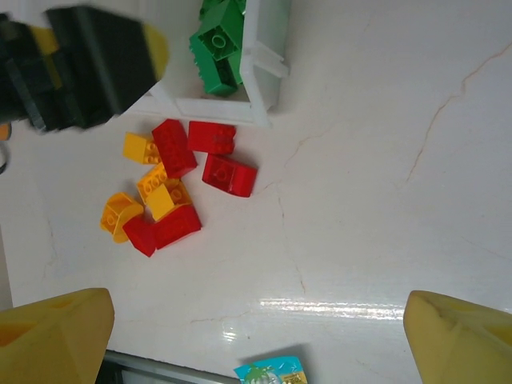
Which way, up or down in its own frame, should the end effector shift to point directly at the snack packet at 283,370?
down
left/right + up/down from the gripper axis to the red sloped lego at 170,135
left: 104 mm and down: 34 mm
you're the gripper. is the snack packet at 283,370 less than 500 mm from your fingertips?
yes
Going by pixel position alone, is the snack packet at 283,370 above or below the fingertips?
below
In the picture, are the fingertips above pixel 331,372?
yes
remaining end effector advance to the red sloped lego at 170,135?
290 mm
